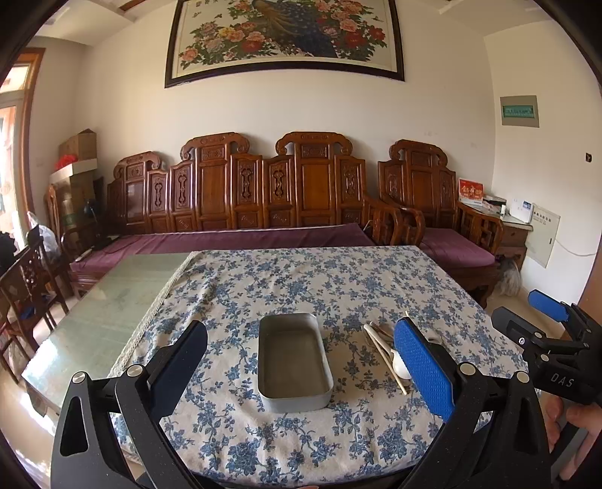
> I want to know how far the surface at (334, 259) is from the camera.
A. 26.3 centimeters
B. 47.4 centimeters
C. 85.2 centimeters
C
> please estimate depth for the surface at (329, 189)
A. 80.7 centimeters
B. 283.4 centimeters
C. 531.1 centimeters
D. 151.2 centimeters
D
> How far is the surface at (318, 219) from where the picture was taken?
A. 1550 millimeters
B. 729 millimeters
A
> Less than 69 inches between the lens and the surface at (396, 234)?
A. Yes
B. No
A
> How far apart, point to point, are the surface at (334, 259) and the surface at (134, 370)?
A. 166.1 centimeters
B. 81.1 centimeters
B
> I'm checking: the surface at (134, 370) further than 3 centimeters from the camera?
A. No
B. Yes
B
